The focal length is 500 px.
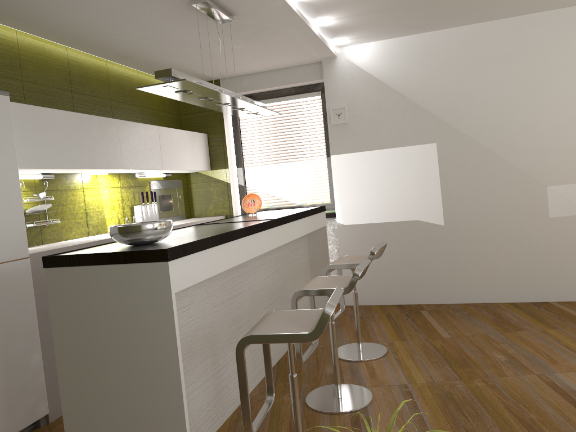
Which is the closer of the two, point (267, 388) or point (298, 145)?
point (267, 388)

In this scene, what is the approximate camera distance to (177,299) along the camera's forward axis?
255 centimetres

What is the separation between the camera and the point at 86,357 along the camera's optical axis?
2.28 metres

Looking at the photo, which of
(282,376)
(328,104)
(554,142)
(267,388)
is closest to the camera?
(267,388)

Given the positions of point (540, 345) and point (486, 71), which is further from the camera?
point (486, 71)

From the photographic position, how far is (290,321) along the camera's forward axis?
226cm

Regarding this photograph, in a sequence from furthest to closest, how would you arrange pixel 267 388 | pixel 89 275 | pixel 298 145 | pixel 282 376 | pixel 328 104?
pixel 298 145 → pixel 328 104 → pixel 282 376 → pixel 267 388 → pixel 89 275

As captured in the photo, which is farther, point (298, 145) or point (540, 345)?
point (298, 145)

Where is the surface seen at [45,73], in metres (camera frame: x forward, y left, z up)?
(3.96, 1.93, 1.13)

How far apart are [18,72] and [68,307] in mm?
2291

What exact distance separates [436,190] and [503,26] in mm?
1677

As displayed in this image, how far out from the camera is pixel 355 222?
5349 millimetres

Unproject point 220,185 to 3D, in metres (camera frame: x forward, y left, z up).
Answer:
(5.90, 0.80, 0.36)

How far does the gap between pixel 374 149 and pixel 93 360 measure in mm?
3710

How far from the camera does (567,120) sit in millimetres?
4673

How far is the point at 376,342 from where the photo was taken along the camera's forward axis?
4.13 m

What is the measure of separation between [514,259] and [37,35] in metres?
4.64

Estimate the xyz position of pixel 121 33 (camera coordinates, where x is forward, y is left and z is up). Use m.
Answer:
(3.91, 1.30, 1.43)

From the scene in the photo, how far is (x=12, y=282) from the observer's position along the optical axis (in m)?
2.97

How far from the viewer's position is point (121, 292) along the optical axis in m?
2.19

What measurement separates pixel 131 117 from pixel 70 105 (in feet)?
2.87

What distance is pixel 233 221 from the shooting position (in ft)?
12.3

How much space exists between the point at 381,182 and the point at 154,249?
346cm
